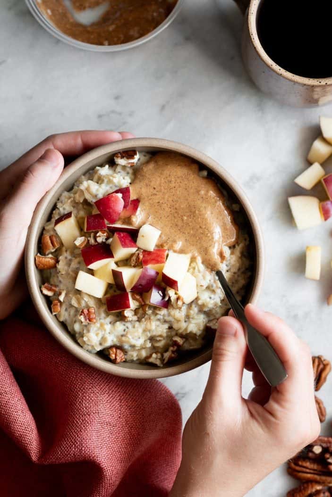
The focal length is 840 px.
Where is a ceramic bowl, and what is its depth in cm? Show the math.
Position in the image: (67, 186)
Endpoints: (81, 359), (184, 146)
Size in the image = √((184 − 81)² + (359 − 146)²) = 237 px
True size ≈ 15.3 cm
Distance = focal length × true size / size in the image = 840 × 15.3 / 237 = 54.2 cm
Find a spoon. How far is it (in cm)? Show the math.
Position in the image: (255, 340)
Endpoints: (217, 272), (280, 382)
Size in the image = √((280 − 217)² + (382 − 272)²) = 127 px
True size ≈ 7.6 cm
Distance = focal length × true size / size in the image = 840 × 7.6 / 127 = 50.3 cm
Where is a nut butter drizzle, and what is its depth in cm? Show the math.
Position in the image: (183, 208)
Endpoints: (145, 164), (224, 257)
Size in the image = √((224 − 145)² + (257 − 164)²) = 122 px
True size ≈ 7.9 cm
Distance = focal length × true size / size in the image = 840 × 7.9 / 122 = 54.4 cm
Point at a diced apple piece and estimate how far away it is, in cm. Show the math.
Position in the image: (175, 269)
Endpoints: (169, 286), (181, 253)
Size in the image = √((181 − 169)² + (286 − 253)²) = 35 px
True size ≈ 2.2 cm
Distance = focal length × true size / size in the image = 840 × 2.2 / 35 = 52.8 cm
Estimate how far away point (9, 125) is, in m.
0.63
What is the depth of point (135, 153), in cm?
55.4
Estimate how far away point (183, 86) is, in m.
0.63
